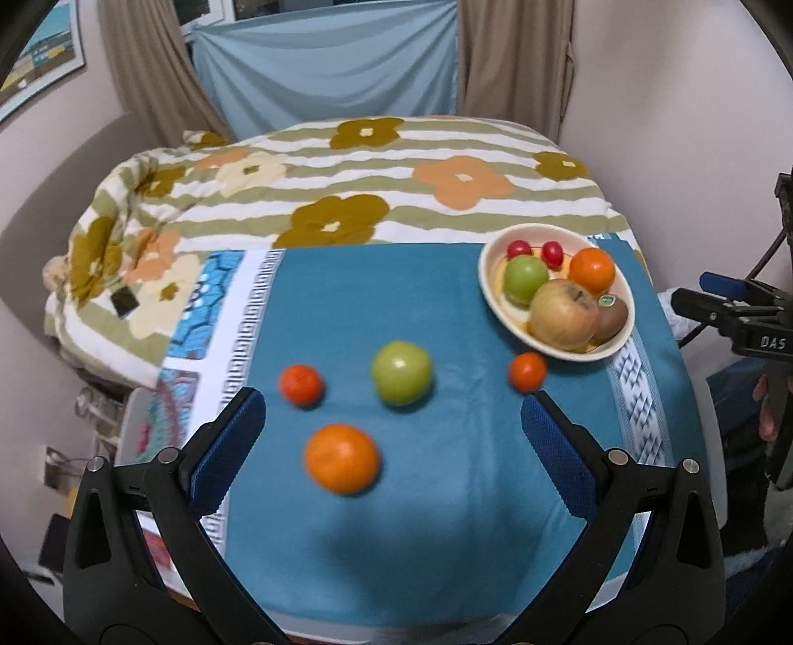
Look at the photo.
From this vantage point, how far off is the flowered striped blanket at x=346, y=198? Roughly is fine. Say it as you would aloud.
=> Seventy-eight centimetres.
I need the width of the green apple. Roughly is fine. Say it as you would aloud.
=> Five centimetres.
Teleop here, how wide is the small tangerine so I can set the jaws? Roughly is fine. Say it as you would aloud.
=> Four centimetres.
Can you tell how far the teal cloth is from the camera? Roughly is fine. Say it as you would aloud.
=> Twenty centimetres.
